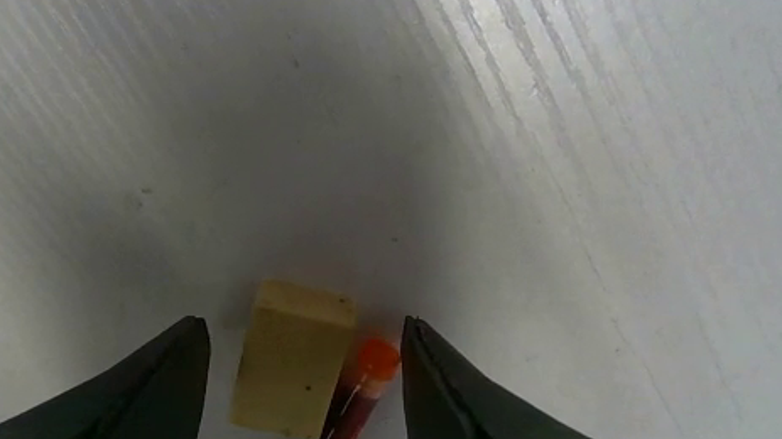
In reality, the small tan eraser is 2 cm wide.
Taking its longest dimension, the small tan eraser measures about 3 cm.
distance from the red pen seen at <362, 382> to the small tan eraser seen at <299, 336> is roughly 2 cm
